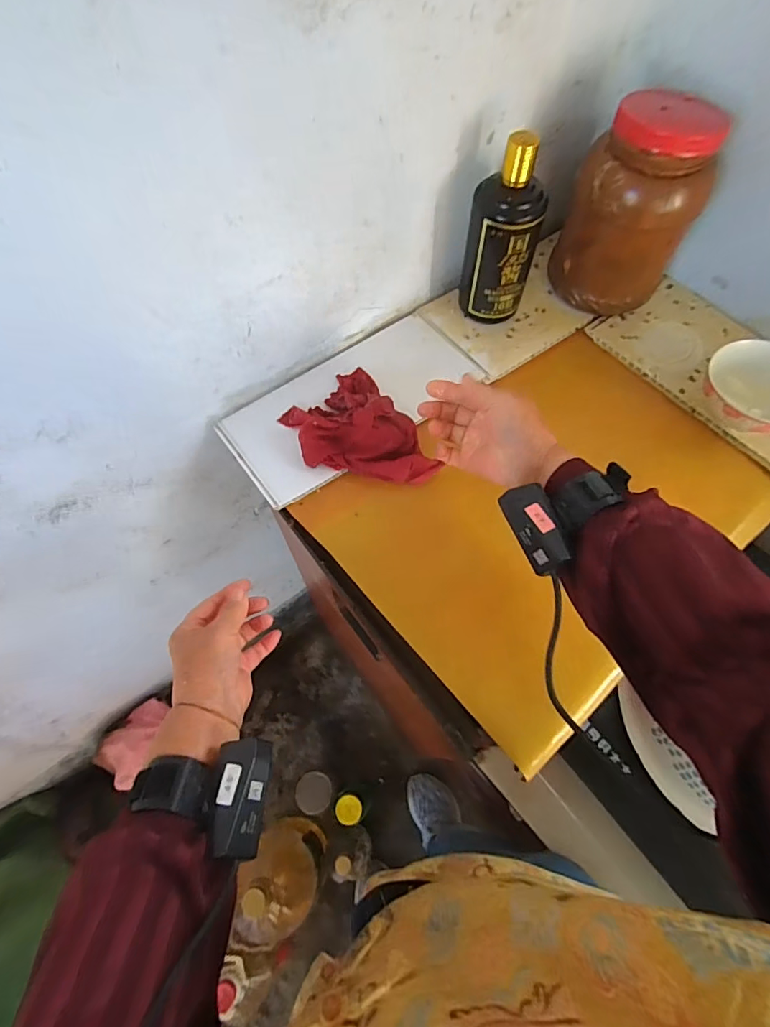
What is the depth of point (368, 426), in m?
0.507
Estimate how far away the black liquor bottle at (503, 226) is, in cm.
55.0
